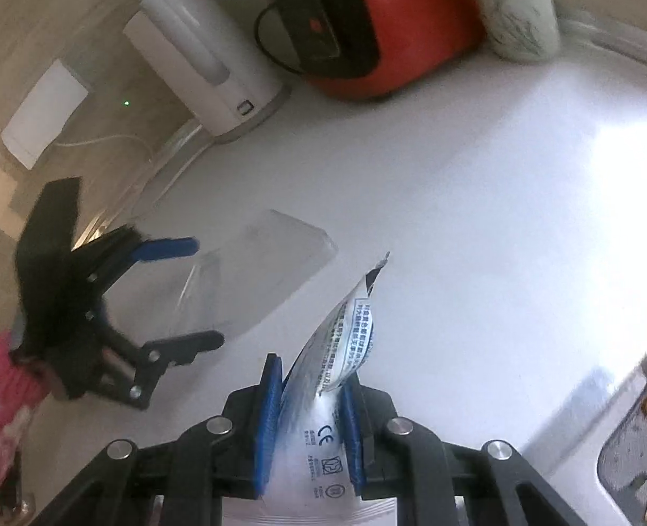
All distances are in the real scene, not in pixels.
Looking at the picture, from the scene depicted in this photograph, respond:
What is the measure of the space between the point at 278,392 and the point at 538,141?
8.89 inches

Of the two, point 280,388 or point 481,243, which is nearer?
point 280,388

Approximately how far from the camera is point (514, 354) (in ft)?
0.420

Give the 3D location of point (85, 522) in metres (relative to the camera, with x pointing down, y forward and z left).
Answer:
(0.053, 0.038, 0.049)

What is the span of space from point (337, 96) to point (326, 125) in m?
0.068

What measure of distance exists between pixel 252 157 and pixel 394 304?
0.911 ft

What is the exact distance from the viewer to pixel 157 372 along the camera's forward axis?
174mm

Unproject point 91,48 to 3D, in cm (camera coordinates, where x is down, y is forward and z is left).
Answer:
(-40.1, 38.3, 41.0)

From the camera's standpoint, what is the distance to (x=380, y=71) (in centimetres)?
26.9

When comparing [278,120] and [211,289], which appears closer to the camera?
[211,289]

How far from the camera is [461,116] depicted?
234mm

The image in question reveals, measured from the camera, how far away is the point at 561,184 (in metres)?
0.158

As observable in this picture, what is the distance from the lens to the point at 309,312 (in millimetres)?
201

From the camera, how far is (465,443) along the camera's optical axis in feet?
0.386

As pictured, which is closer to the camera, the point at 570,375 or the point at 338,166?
the point at 570,375

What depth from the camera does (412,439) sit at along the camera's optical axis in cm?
6.9

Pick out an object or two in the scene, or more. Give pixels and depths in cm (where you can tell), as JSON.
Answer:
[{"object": "pale cup", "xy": [516, 1]}, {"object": "white kettle", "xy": [202, 71], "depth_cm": 31.6}]

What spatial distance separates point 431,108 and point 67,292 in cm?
32.1
